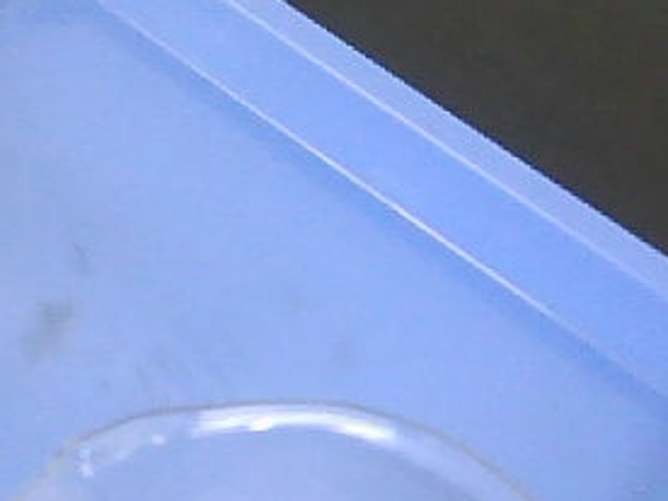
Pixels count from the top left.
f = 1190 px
What's the distance from my viewpoint to point column 73, row 487?
a: 18 cm
b: 6 cm
c: 11 cm
d: 31 cm
-> c: 11 cm
how far is it point column 511, row 448 to point column 73, row 487
a: 41 cm
b: 28 cm
-> b: 28 cm
what is distance of point column 499, row 226 to the camera
a: 20 cm
b: 40 cm
-> b: 40 cm
Which one is closer up, point column 318, row 499 or point column 129, row 400?
a: point column 129, row 400
b: point column 318, row 499
-> b: point column 318, row 499
